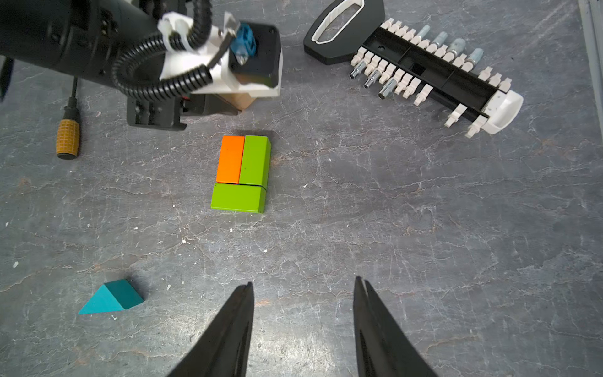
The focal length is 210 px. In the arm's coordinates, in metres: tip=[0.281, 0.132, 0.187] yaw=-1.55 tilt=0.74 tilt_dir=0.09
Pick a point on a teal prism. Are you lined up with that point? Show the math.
Teal prism: at (116, 296)
Going straight down, the gripper lands at: (310, 268)
Error right in the picture ≈ -0.228 m
Error up in the picture ≈ -0.030 m
Picture right, in the arm's axes = (cos(yaw), sin(yaw)) = (cos(-1.55), sin(-1.55)) = (0.021, -1.000)
Picture up, in the arm's axes = (-sin(yaw), cos(yaw)) = (1.000, 0.021)
Move = error right · picture right + error up · picture up = -0.228 · (0.021, -1.000) + (-0.030) · (1.000, 0.021) = (-0.035, 0.227) m
New position = tip + move = (0.281, 0.132) + (-0.035, 0.227) = (0.246, 0.359) m
Length of the move = √((-0.035)² + 0.227²) = 0.230 m
Lined up (within 0.02 m)? 0.230 ≥ 0.02, so no
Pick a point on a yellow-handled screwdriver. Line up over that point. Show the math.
Yellow-handled screwdriver: at (67, 134)
Going straight down, the gripper lands at: (310, 268)
Error right in the picture ≈ -0.355 m
Error up in the picture ≈ 0.168 m
Picture right, in the arm's axes = (cos(yaw), sin(yaw)) = (cos(-1.55), sin(-1.55)) = (0.021, -1.000)
Picture up, in the arm's axes = (-sin(yaw), cos(yaw)) = (1.000, 0.021)
Move = error right · picture right + error up · picture up = -0.355 · (0.021, -1.000) + 0.168 · (1.000, 0.021) = (0.161, 0.359) m
New position = tip + move = (0.281, 0.132) + (0.161, 0.359) = (0.442, 0.491) m
Length of the move = √(0.161² + 0.359²) = 0.393 m
Lined up already (within 0.02 m)? 0.393 ≥ 0.02, so no
